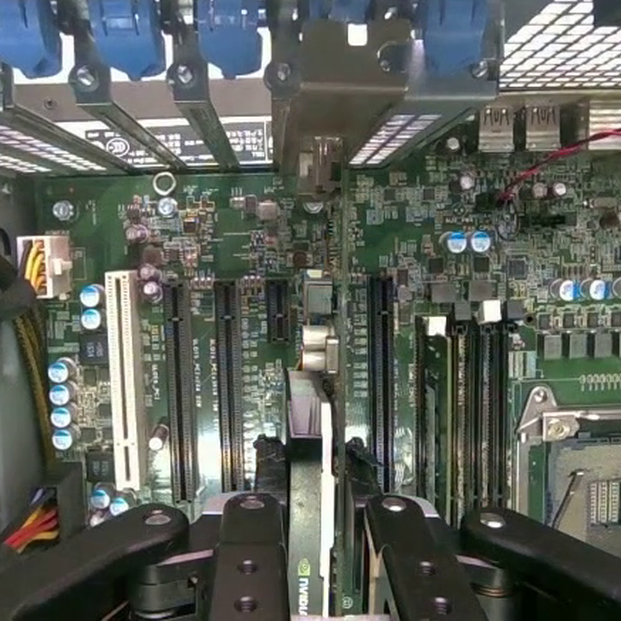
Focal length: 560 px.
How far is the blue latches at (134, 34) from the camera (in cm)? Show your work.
Physical size: about 1.2 cm
Edges: (95, 39), (159, 32)
Apparent size = sqrt((159 - 95)^2 + (39 - 32)^2) = 64 px
Depth = focal length * physical size / apparent size = 560 * 1.2 / 64 = 10.5 cm
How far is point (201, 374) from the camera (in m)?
0.23
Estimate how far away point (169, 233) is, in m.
0.23
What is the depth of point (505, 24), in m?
0.13
